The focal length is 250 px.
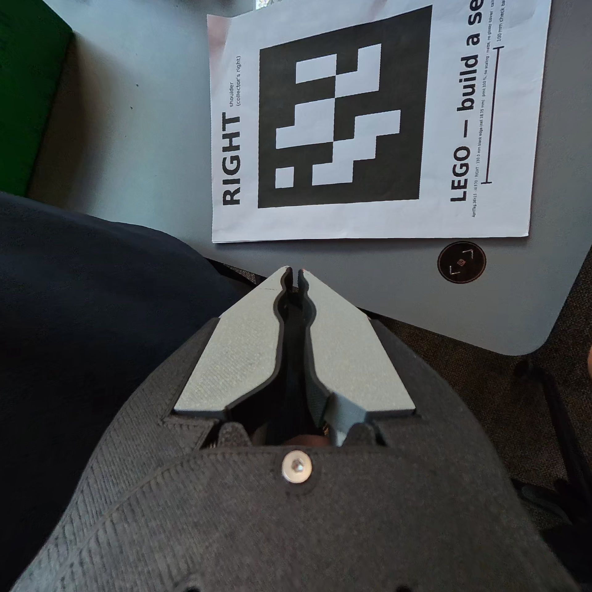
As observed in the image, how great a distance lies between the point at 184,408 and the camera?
0.211 ft

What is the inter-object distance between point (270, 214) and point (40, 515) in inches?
9.38

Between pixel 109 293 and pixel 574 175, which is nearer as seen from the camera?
pixel 109 293

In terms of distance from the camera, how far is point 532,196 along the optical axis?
190 mm

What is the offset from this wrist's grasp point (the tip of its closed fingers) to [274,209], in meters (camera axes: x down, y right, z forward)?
(-0.073, -0.021, 0.098)

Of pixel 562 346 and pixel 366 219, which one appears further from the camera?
pixel 562 346

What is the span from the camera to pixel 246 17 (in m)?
0.244

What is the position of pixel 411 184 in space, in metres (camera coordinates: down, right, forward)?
(-0.096, 0.099, 0.214)

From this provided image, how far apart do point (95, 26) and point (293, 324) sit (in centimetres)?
43.1

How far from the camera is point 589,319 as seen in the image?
0.715 m

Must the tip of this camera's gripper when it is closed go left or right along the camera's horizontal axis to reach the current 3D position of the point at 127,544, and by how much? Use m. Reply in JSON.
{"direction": "left", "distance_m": 0.027}

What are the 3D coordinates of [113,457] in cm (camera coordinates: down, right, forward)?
(3.5, -4.0, 5.4)

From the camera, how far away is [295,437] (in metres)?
0.156

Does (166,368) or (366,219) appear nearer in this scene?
(166,368)

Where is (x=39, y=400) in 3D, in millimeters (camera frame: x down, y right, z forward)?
(41, -101, 98)

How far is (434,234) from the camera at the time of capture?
0.210m

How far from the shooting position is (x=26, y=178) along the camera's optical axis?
1.121ft

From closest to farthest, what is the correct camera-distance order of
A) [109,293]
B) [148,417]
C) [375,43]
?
[148,417] < [109,293] < [375,43]

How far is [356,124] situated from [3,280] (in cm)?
26.2

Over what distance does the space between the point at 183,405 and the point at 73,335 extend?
0.092 m

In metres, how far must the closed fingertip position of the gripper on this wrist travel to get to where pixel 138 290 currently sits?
0.106

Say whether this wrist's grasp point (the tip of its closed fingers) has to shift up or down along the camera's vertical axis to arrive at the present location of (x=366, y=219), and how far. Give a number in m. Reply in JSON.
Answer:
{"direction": "up", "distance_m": 0.056}

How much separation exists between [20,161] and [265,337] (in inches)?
18.44

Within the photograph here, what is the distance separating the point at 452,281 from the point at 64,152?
1.596 feet

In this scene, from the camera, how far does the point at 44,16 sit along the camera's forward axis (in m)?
0.283

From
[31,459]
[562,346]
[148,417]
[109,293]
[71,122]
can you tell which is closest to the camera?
[148,417]

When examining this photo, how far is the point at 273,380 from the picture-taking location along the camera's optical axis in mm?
71
